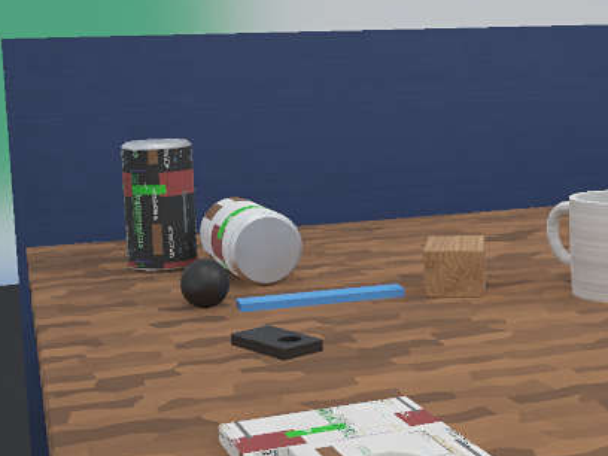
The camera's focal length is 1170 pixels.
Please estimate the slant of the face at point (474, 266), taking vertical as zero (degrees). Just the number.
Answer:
0
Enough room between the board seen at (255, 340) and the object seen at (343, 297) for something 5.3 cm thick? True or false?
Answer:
True
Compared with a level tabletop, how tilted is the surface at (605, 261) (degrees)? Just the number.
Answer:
89
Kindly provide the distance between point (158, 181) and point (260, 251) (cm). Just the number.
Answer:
13.9
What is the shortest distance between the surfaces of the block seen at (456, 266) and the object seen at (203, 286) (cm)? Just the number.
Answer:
15.8
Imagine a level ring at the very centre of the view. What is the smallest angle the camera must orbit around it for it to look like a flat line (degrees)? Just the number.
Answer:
9
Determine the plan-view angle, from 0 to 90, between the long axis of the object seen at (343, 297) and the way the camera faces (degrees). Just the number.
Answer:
78
